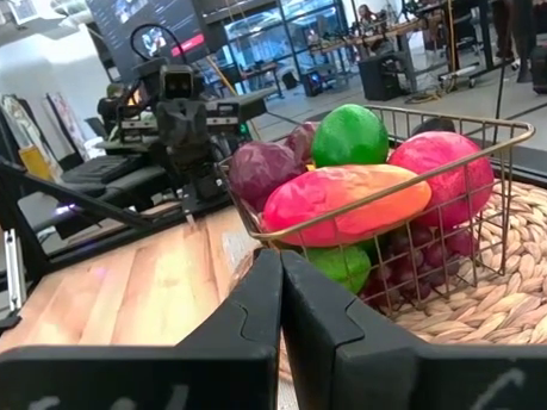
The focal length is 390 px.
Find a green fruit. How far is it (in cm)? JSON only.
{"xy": [350, 142], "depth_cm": 33.0}
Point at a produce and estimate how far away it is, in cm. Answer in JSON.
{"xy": [329, 187], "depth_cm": 27.1}
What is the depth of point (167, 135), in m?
0.563
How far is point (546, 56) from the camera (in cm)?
314.5
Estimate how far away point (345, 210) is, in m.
0.259
